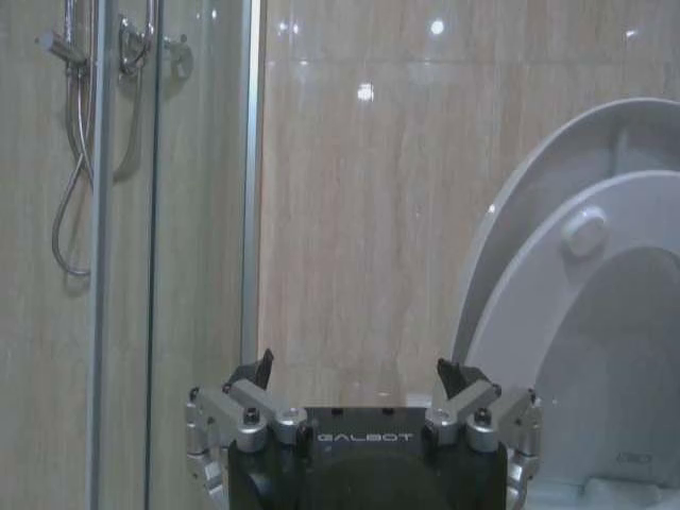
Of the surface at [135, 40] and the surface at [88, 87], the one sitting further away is the surface at [88, 87].
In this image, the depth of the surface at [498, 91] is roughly 33 inches.
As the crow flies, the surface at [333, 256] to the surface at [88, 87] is 27 inches.
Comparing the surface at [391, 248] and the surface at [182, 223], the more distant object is the surface at [391, 248].
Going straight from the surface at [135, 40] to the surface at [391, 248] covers 23 inches.
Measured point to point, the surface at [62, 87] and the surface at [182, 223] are 26 inches apart.
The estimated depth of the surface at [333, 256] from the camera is 34 inches.
